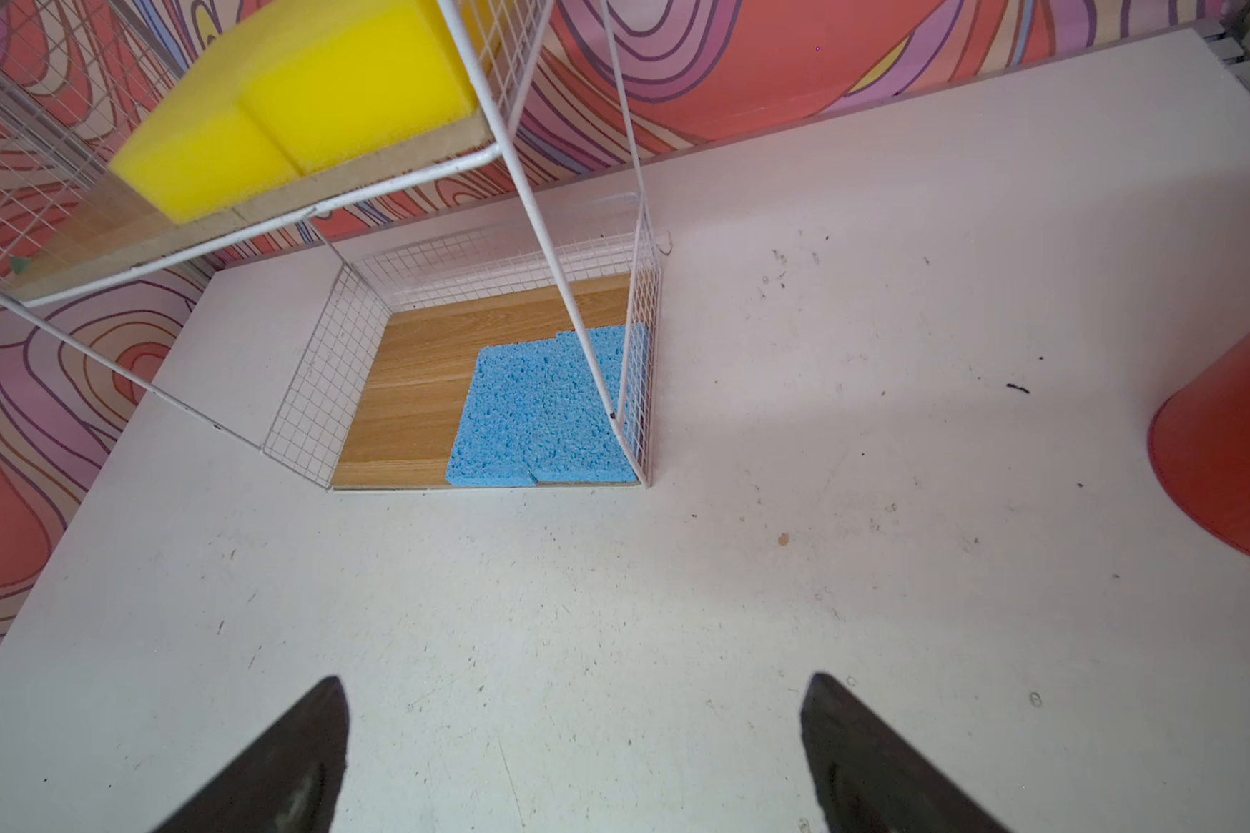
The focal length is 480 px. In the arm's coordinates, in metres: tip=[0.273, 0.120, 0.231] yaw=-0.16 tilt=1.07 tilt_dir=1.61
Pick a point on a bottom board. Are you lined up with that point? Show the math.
Bottom board: pixel (397, 451)
Where the gripper would land if lowered straight down: (695, 733)
Gap right in the picture ≈ -0.229 m
Gap up in the picture ≈ 0.208 m
Picture right, in the arm's axes = (cos(yaw), sin(yaw)) = (cos(-0.16), sin(-0.16)) = (0.987, -0.159)
Picture up, in the arm's axes = (-sin(yaw), cos(yaw)) = (0.159, 0.987)
Move = gap right × picture right + gap up × picture up = -0.229 × (0.987, -0.159) + 0.208 × (0.159, 0.987) = (-0.193, 0.242) m
Goal = tip + move = (0.273, 0.120) + (-0.193, 0.242) = (0.080, 0.362) m
Distance to move = √((-0.193)² + 0.242²) = 0.310 m
Lined up (within 0.02 m)? 0.310 ≥ 0.02, so no
